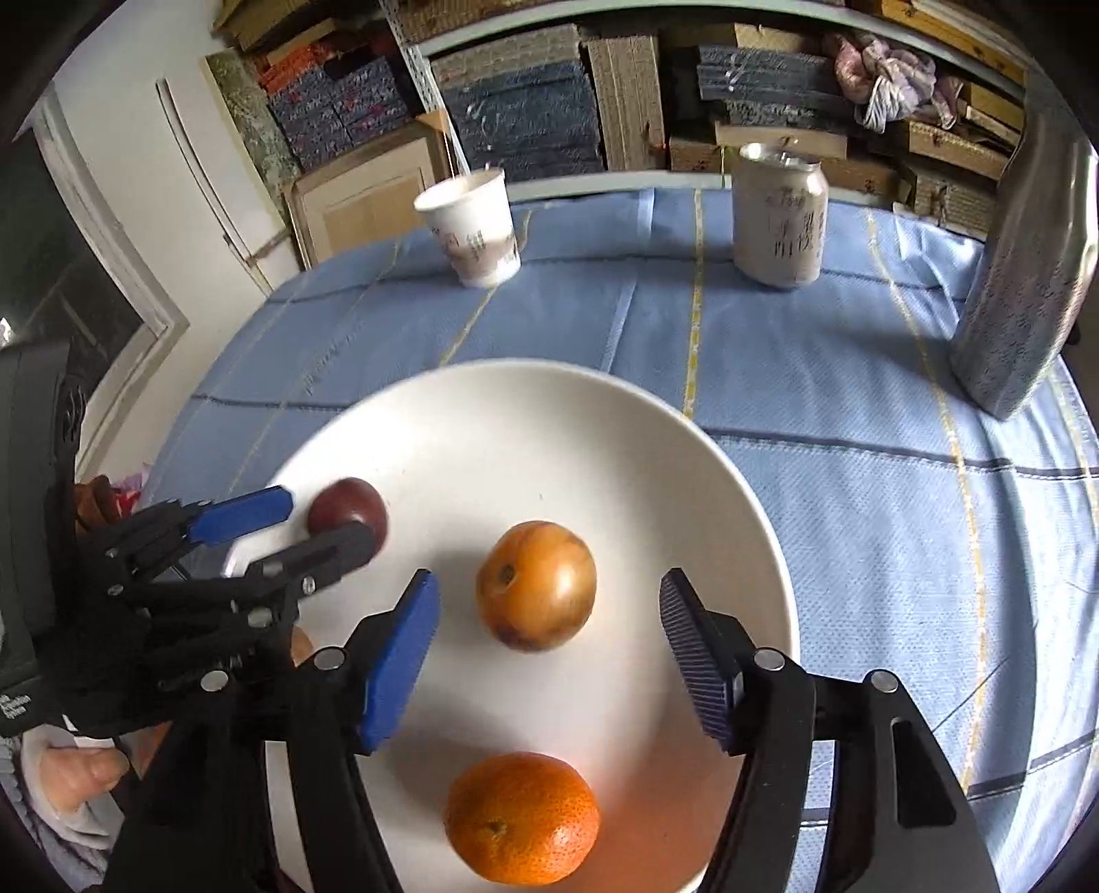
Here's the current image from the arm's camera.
**Question:** To make the plum's bounding box enclose the bright orange at 523,818 as well, do you extend it on the left or right side?
A) right
B) left
**Answer:** A

**Question:** For someone being photographed and looking back at this camera, is the plum on their right or left?
A) left
B) right
**Answer:** B

**Question:** Suppose a laser rangefinder on the camera measures both. Which reflection returns later, the bright orange at 523,818 or the plum?
A) the bright orange
B) the plum
**Answer:** B

